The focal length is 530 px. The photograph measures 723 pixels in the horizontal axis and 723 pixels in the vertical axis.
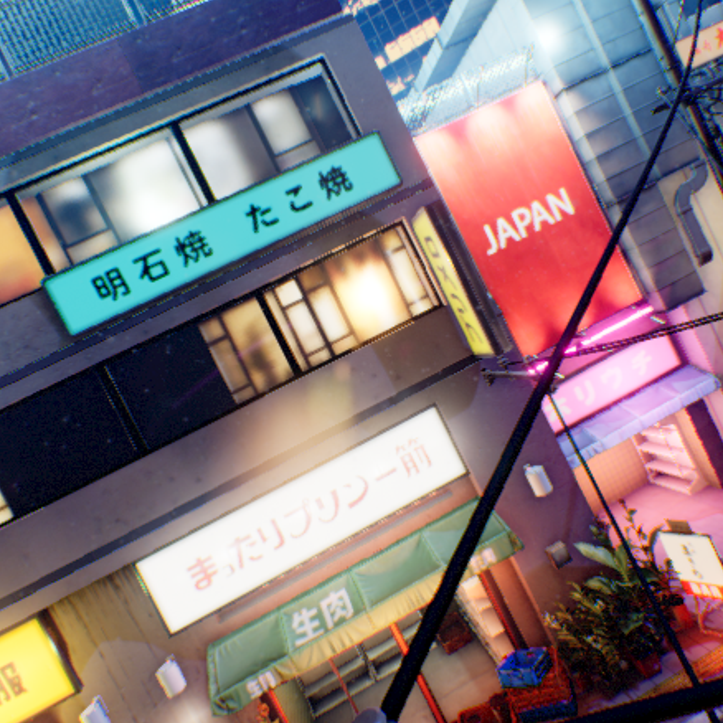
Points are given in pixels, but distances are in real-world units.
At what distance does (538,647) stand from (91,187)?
35.6ft

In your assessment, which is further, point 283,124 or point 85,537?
point 283,124

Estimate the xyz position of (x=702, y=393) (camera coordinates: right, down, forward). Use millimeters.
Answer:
(7323, 681, 11559)

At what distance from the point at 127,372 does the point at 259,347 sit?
2.23 metres

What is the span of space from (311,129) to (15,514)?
26.7 ft

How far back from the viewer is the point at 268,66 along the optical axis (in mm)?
8497

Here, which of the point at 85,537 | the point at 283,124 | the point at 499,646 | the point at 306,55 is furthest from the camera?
the point at 499,646

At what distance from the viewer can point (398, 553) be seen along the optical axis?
8763 mm

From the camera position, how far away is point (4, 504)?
8.46m

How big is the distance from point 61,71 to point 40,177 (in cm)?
165

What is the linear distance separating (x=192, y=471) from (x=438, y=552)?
4.10 m

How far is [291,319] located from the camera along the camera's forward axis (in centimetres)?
916

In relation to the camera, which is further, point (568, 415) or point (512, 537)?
point (568, 415)

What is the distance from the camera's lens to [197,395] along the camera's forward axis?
8.96m

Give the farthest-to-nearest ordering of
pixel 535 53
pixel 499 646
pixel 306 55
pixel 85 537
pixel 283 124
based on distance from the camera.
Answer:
pixel 535 53, pixel 499 646, pixel 283 124, pixel 306 55, pixel 85 537

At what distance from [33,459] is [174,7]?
769 cm

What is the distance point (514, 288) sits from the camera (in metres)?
10.8

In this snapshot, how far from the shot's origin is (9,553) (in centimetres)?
791

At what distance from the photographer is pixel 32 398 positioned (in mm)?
8064

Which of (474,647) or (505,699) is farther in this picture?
(474,647)

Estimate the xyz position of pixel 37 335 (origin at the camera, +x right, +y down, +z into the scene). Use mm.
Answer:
(-4975, -399, 7968)

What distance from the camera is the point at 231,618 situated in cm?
867

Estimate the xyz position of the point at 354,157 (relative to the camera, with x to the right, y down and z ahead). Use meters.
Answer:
(-0.13, -3.35, 8.63)
